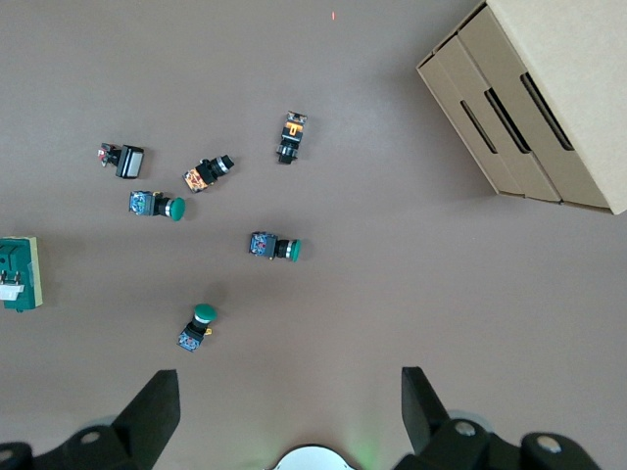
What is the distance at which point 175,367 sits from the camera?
0.674 m

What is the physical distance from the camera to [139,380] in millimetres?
679

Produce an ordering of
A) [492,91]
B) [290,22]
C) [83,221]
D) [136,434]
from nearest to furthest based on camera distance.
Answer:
[136,434]
[492,91]
[290,22]
[83,221]

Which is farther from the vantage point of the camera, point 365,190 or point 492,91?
point 365,190

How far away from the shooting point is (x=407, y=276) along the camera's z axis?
25.21 inches

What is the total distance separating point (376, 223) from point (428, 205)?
8.9 centimetres

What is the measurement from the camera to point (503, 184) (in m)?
0.570

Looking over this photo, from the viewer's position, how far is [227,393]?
2.242ft

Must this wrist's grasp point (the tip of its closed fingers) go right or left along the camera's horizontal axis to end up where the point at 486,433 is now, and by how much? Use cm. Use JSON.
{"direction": "right", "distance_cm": 5.7}

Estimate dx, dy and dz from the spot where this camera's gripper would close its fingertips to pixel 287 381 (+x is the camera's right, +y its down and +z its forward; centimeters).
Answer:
(-4.0, 20.0, 51.5)

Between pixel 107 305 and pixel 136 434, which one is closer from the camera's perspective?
pixel 136 434

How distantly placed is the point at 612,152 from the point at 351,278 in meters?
0.392

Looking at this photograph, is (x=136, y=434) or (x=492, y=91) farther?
(x=492, y=91)

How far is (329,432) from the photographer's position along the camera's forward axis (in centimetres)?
69.8

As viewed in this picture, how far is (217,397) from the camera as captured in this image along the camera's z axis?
26.96 inches

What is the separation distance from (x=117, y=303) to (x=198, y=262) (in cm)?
16.3

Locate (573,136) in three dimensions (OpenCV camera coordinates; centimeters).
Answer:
(24.3, -9.4, 35.3)

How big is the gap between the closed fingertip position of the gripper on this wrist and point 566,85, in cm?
35.9

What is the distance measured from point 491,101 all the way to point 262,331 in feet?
1.614

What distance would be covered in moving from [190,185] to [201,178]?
0.021 meters

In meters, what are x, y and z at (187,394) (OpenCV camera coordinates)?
(-0.233, 0.286, 0.684)

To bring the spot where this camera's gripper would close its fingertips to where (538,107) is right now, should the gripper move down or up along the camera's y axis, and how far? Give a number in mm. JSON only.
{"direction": "up", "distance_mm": 186}

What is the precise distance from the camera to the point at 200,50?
57.2 centimetres

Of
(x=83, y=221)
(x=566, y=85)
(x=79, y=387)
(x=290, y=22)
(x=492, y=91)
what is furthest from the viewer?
(x=79, y=387)

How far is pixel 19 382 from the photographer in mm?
680

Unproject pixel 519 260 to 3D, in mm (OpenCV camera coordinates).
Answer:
(343, 41, 634)

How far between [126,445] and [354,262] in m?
0.539
